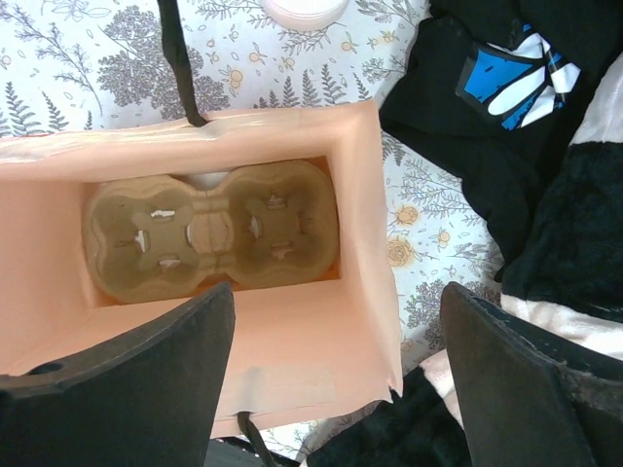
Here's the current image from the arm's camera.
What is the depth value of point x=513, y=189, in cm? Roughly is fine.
38 cm
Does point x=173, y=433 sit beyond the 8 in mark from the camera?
No
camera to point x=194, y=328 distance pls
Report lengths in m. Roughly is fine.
0.11 m
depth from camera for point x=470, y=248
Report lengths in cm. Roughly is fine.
42 cm
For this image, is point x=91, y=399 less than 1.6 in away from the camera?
No
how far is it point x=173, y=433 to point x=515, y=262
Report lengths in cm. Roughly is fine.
34 cm
